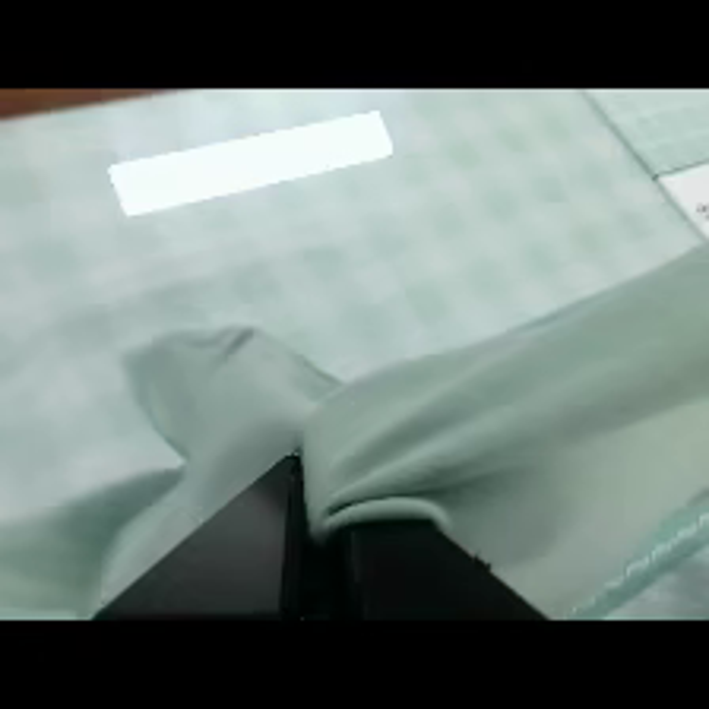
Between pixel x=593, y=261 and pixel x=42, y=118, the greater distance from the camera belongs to pixel x=593, y=261.
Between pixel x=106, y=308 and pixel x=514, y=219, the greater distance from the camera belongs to pixel x=514, y=219.
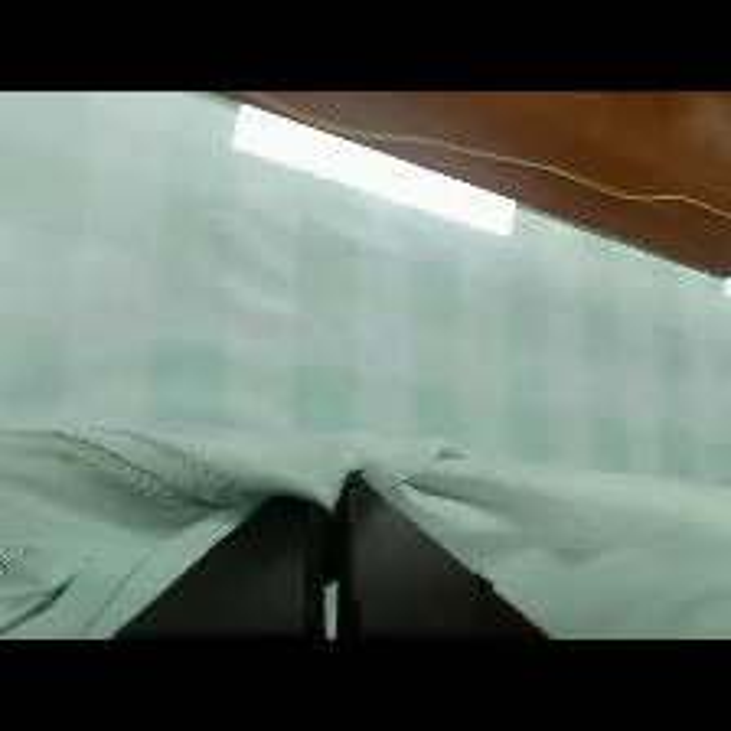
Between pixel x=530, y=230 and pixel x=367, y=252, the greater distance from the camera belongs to pixel x=530, y=230.
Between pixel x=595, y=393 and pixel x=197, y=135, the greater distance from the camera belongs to pixel x=595, y=393.
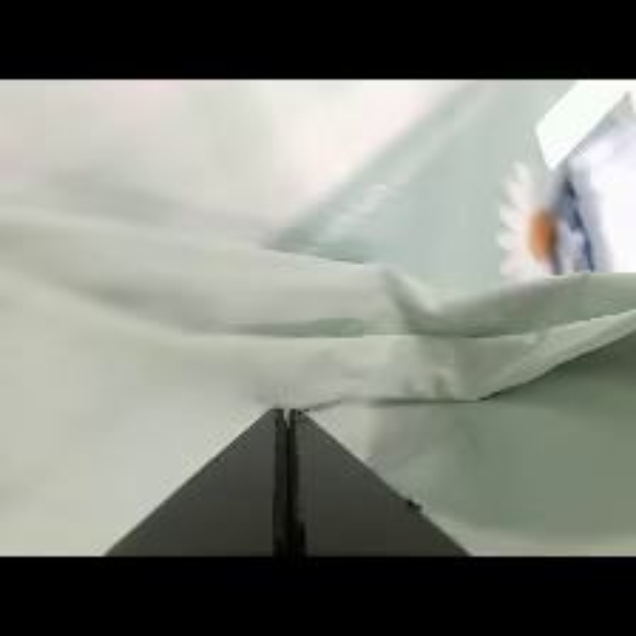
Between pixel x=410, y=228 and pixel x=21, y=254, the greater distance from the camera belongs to pixel x=410, y=228.
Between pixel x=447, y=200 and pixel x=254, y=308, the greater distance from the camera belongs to pixel x=447, y=200.
